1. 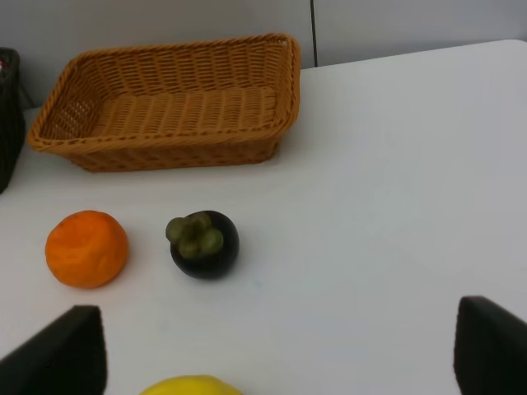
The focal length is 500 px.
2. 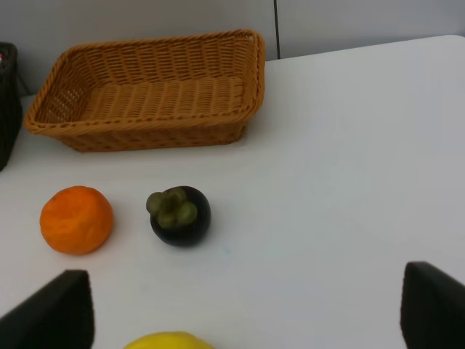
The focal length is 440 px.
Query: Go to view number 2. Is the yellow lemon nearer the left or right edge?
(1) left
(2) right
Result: 1
